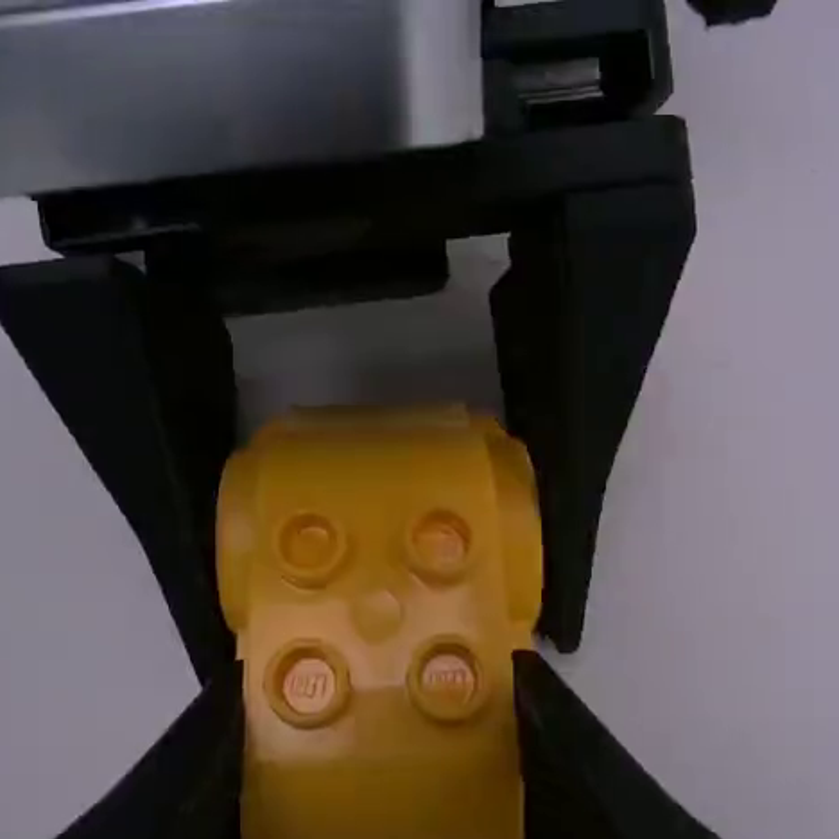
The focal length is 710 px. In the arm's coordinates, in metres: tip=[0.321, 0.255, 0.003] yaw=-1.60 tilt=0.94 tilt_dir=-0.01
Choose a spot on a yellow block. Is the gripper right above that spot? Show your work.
Yellow block: pixel (379, 791)
Where the gripper would land: (391, 696)
Offset right in the image ≈ -0.001 m
Offset up in the image ≈ -0.011 m
Image right, in the arm's axes = (cos(yaw), sin(yaw)) = (cos(-1.60), sin(-1.60)) = (-0.029, -1.000)
Image up, in the arm's axes = (-sin(yaw), cos(yaw)) = (1.000, -0.029)
Move = offset right × image right + offset up × image up = -0.001 × (-0.029, -1.000) + (-0.011) × (1.000, -0.029) = (-0.011, 0.001) m
New position = tip + move = (0.321, 0.255) + (-0.011, 0.001) = (0.310, 0.256) m
Distance to move = √((-0.011)² + 0.001²) = 0.011 m
Lined up (within 0.02 m)? 0.011 < 0.02, so yes
